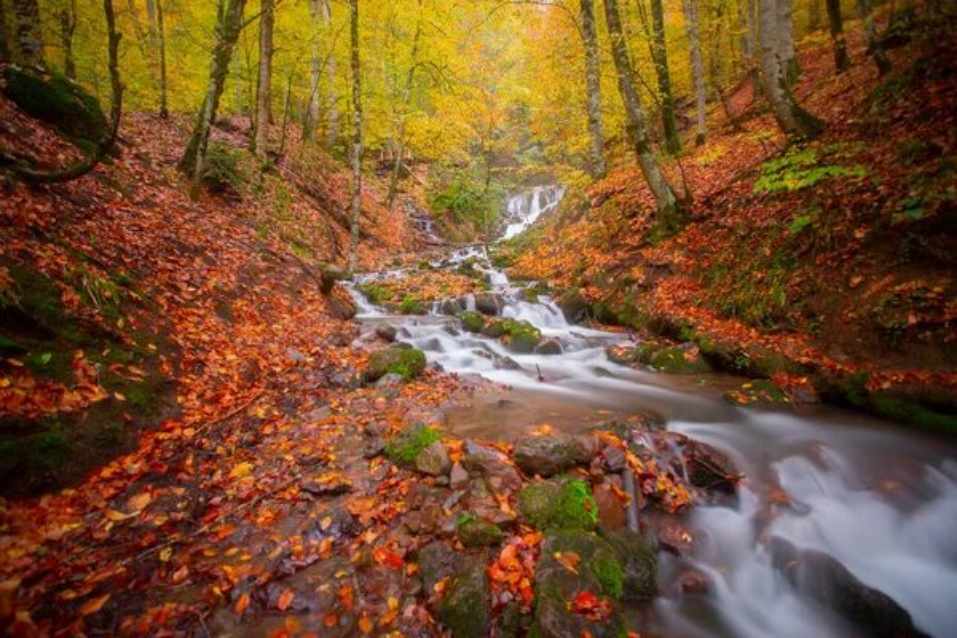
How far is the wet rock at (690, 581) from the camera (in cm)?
330.1
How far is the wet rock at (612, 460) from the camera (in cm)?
392.0
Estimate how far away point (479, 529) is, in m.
3.016
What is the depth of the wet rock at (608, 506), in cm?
352.1
